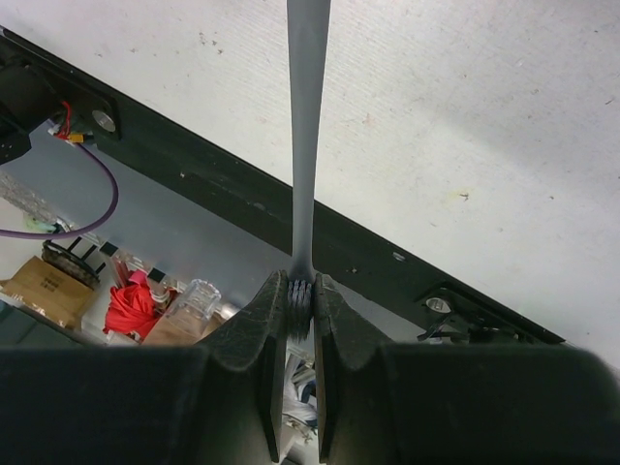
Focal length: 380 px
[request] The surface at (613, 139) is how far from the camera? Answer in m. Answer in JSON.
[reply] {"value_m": 0.230}
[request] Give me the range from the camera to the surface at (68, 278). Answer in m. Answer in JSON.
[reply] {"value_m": 1.970}
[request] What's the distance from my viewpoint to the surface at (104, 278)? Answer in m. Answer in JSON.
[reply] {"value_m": 2.045}
